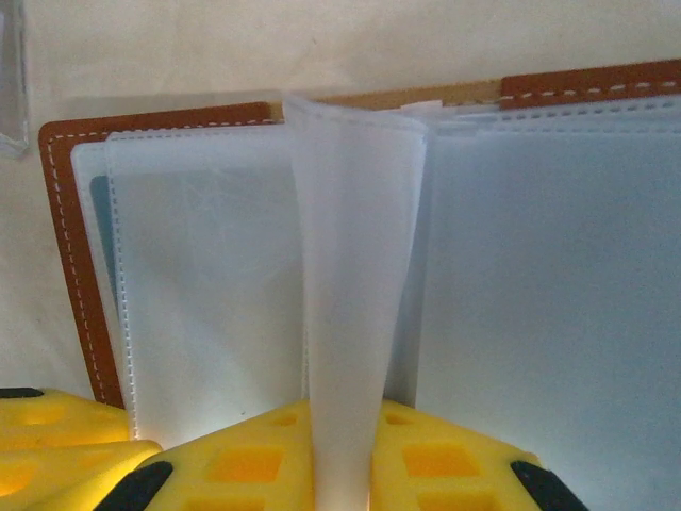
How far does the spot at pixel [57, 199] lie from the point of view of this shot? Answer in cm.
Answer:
I'd estimate 10cm.
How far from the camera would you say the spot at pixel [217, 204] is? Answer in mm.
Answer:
Maybe 87mm.
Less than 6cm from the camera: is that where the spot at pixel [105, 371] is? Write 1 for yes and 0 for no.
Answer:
0
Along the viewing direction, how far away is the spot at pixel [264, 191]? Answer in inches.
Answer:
About 3in.
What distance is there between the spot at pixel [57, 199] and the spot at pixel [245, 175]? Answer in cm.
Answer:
The distance is about 5cm.
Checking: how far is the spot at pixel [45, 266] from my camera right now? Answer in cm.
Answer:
Around 12cm.
